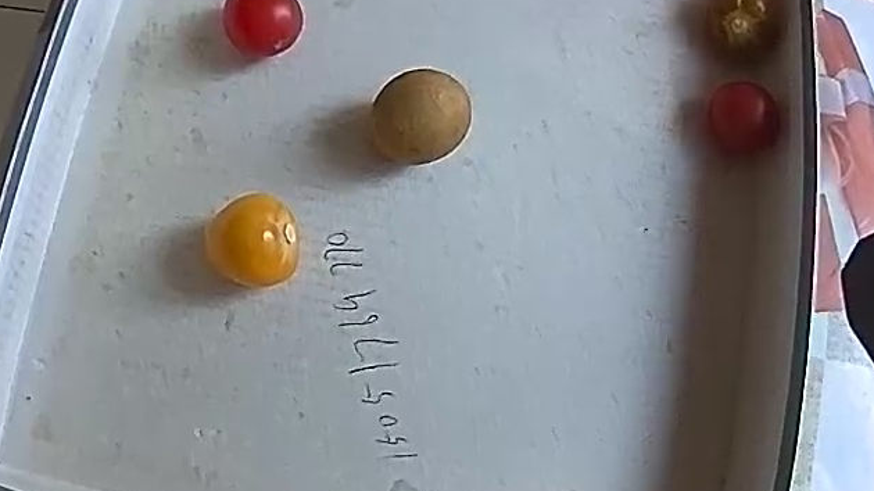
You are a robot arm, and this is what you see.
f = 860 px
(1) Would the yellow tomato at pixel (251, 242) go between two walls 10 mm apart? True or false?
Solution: False.
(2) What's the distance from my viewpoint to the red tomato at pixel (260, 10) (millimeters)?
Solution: 231 mm.
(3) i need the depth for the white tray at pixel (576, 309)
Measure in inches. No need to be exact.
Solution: 9 in.
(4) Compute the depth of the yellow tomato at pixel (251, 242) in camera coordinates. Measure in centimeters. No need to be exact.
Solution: 22 cm.
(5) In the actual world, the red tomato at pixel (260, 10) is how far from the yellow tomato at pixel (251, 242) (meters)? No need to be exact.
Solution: 0.07 m.
